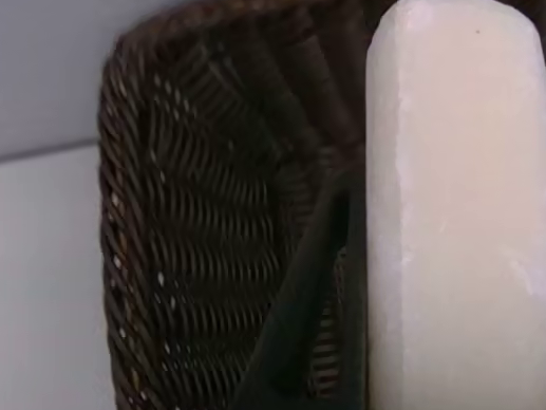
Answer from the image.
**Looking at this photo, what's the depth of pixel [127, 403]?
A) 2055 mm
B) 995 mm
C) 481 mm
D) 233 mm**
D

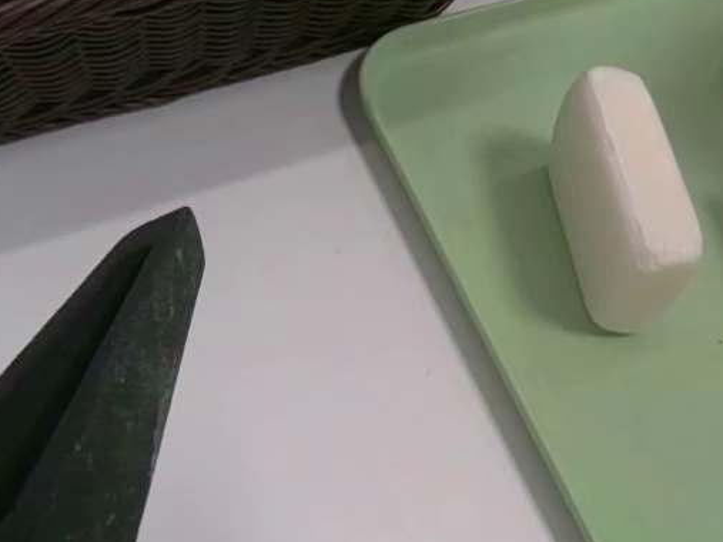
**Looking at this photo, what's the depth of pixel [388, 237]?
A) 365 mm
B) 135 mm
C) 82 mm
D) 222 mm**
A

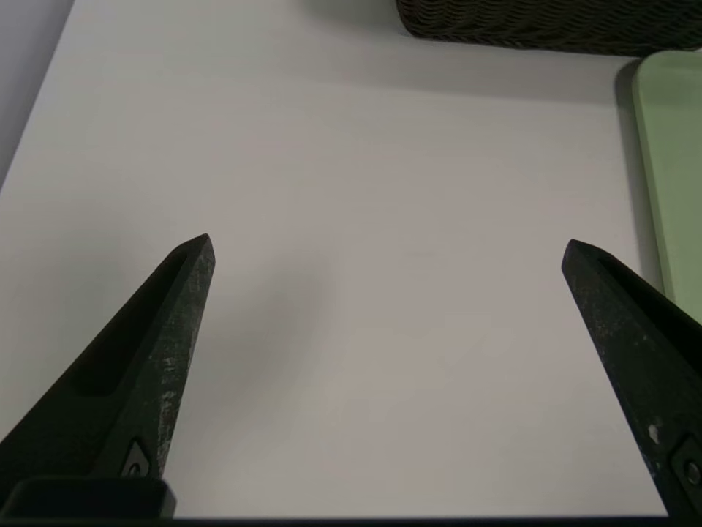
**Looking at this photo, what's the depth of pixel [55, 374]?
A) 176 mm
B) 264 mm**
B

